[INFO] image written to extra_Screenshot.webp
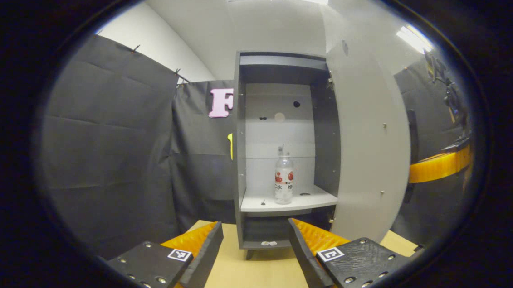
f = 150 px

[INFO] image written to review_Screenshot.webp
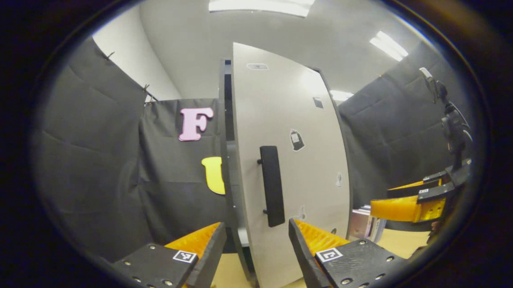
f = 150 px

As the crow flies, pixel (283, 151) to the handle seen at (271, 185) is 8 centimeters.
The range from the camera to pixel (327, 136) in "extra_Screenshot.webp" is 57 centimeters.
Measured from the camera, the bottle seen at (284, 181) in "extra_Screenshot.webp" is 46 centimeters away.
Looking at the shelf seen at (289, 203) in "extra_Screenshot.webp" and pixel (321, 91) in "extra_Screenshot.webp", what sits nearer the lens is the shelf seen at (289, 203) in "extra_Screenshot.webp".
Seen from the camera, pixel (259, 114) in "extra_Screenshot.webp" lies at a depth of 73 centimeters.
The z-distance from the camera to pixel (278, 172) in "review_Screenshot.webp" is 26 centimeters.
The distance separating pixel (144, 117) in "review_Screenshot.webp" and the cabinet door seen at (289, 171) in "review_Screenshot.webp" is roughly 131 centimeters.
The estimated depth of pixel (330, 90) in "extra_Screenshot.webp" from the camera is 50 centimeters.
